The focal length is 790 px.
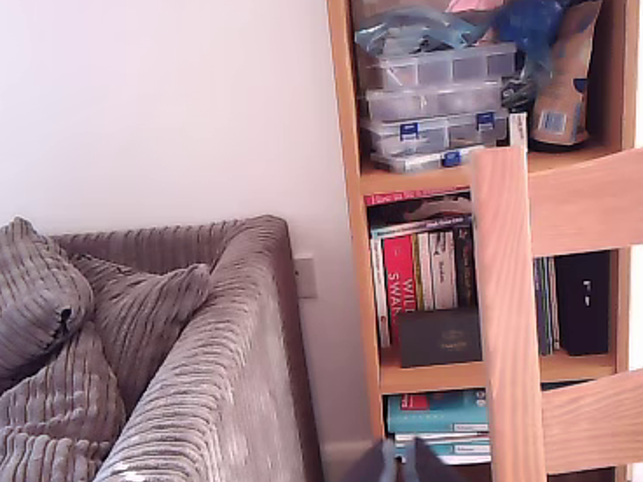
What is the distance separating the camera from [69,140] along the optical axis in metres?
1.540

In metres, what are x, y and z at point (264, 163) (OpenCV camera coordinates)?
(-0.107, -0.147, 1.517)

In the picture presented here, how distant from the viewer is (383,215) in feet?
4.485

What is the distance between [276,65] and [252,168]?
0.651 ft

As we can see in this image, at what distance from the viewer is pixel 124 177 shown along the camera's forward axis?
155.2 centimetres

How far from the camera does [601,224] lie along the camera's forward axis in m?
0.413

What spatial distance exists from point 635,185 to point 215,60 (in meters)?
1.154

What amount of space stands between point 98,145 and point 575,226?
4.156ft

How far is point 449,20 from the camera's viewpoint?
48.48 inches

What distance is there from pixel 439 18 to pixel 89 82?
2.186 feet

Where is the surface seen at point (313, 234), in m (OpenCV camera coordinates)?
(-0.015, -0.012, 1.551)

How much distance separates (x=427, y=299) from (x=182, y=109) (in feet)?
1.898

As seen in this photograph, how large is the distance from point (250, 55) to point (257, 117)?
0.113 meters

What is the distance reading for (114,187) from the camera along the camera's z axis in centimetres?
156.0

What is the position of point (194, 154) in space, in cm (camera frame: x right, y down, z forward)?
(-23.9, -16.3, 152.5)

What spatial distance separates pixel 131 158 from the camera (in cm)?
154.0

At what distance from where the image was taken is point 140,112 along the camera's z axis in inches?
59.46

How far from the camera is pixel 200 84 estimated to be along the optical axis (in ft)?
4.864
